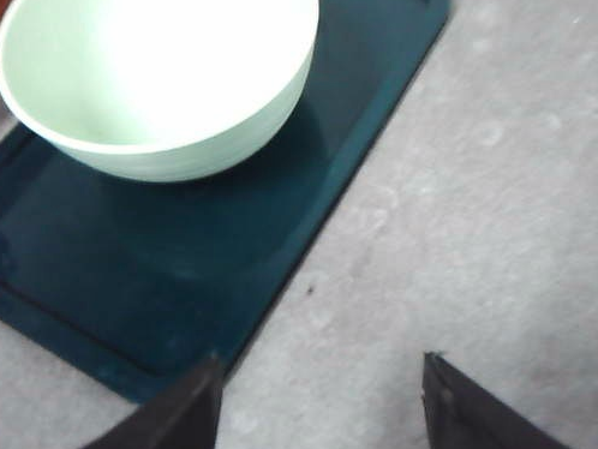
Of the surface at column 101, row 207 and the surface at column 165, row 372, the one with the larger depth is the surface at column 101, row 207.
The camera sees the surface at column 326, row 293 at a depth of 9.1 inches.
In this image, the depth of the surface at column 184, row 279 is roughly 9.3 inches.
Of the surface at column 544, row 262 and the surface at column 471, row 18, the camera is closer to the surface at column 544, row 262.
Seen from the camera, the surface at column 87, row 247 lies at a depth of 9.8 inches.
Taking depth into account, the surface at column 101, row 207 and the surface at column 471, row 18 are 8.5 inches apart.
